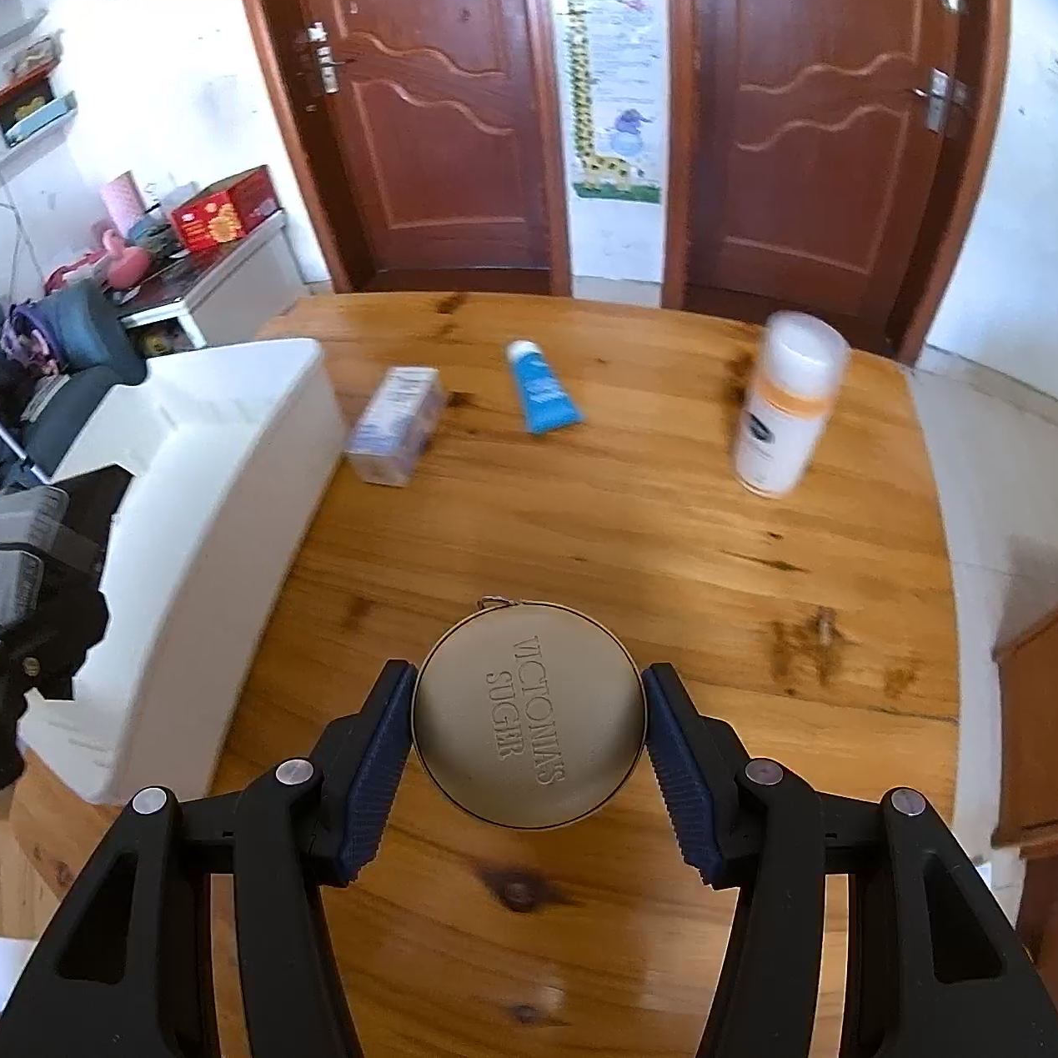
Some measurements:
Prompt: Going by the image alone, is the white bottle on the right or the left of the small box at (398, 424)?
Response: right

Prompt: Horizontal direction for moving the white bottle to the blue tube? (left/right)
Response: left

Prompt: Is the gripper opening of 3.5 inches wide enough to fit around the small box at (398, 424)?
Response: yes

